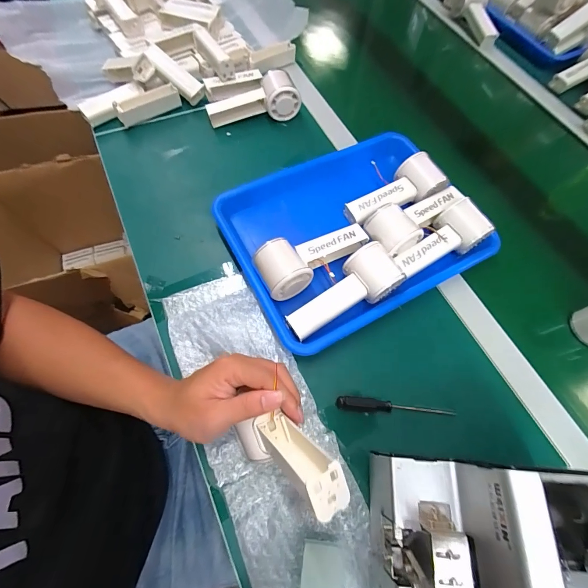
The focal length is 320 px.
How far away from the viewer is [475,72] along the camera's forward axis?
74.6 centimetres

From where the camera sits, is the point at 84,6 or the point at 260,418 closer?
the point at 260,418

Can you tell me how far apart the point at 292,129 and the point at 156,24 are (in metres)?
0.357

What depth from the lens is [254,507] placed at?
0.320m

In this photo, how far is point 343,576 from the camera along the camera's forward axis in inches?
11.47

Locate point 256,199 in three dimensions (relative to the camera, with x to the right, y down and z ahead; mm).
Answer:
(-54, -140, 462)

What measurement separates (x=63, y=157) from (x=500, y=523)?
112.6cm

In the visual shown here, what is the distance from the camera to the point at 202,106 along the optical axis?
539mm

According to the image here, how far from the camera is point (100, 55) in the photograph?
57.0 centimetres

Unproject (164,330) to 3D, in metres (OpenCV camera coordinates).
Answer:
(-0.155, 0.043, 0.385)

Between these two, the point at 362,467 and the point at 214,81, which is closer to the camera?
the point at 362,467

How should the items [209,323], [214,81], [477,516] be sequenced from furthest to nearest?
[214,81], [209,323], [477,516]

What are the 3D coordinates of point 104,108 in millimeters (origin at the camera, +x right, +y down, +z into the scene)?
(-296, -291, 488)

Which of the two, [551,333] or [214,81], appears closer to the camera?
[551,333]

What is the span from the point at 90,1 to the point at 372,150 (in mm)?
629

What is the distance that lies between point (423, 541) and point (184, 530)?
1.073ft

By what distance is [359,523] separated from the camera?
31.6cm

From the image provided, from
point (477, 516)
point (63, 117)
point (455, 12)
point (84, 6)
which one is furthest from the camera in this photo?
point (63, 117)

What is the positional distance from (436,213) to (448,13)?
630mm

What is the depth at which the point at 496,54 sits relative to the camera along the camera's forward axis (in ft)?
2.091

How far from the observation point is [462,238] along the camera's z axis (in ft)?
1.352

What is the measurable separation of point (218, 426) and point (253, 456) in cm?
4.9

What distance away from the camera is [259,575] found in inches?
11.66
